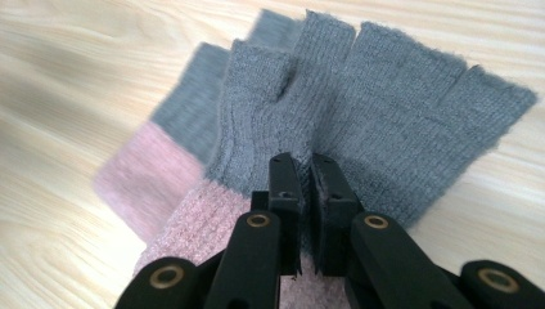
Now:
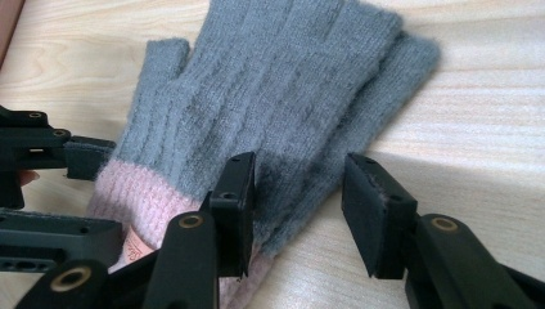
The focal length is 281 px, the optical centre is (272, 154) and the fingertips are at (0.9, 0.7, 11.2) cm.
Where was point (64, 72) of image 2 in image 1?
[57, 15]
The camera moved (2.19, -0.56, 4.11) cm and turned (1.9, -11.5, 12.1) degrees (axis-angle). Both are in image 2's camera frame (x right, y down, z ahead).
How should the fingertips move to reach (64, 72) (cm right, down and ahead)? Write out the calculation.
Match in image 1: (57, 15)
Lens distortion: small
With the camera's turn undone = (57, 15) rotated by (-1.9, 11.5, -12.1) degrees = (118, 79)
Parallax in x = 118 - 64 = 54 px
Pixels from centre = 118 - 272 = -154 px
Depth = (focal length * move right - pixels from centre * move ahead) / parallax = (281 * 2.19 - (-154) * 4.11) / 54 = (615.39 - (-632.94)) / 54 = 1248.33 / 54 = 23.1 cm
Right of the camera: about -17.3 cm
Down from the camera: about -6.8 cm
From the fingertips = (right, down, depth) - fingertips = (-17.3, -6.8, 23.1) - (0.9, 0.7, 11.2) = (-18.2, -7.5, 11.9) cm
Is that point where the fingertips would close? no
